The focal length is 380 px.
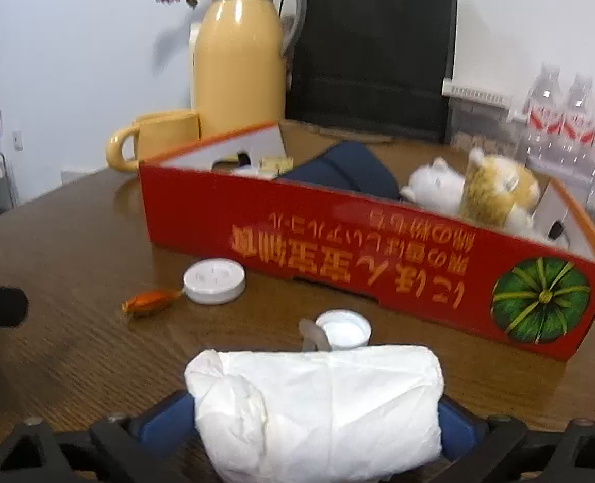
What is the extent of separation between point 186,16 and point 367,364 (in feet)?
2.988

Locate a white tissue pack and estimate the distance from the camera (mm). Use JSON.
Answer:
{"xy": [315, 412], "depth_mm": 107}

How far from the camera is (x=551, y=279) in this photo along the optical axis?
0.564 feet

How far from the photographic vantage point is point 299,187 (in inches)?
8.61

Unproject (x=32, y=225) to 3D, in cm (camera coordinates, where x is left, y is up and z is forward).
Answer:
(29.7, 3.1, 35.8)

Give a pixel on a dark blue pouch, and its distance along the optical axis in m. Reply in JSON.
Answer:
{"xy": [344, 169], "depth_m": 0.283}

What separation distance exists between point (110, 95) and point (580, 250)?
44.28 inches

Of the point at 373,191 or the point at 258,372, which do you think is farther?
the point at 373,191

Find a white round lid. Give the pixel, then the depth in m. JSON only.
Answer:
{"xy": [213, 282], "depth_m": 0.236}

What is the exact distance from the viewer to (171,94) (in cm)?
86.1

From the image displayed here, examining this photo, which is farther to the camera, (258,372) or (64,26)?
(64,26)

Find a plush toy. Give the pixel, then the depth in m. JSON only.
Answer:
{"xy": [489, 190], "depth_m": 0.239}

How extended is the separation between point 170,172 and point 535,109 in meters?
0.547

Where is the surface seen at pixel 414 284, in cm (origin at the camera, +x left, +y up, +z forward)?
(-6.7, -2.4, 21.3)

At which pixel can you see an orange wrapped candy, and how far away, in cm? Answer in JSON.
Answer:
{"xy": [147, 302], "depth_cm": 21.4}

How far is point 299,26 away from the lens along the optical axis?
475mm

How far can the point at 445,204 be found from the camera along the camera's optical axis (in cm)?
30.6

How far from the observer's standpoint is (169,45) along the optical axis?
813 mm

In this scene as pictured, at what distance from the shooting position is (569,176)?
44.3 cm

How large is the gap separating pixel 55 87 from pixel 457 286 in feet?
4.484

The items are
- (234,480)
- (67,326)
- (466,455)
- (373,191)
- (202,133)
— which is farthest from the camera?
(202,133)

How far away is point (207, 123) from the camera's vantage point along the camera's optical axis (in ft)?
1.723

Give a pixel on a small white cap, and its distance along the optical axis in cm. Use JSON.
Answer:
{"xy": [344, 330], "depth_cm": 19.6}
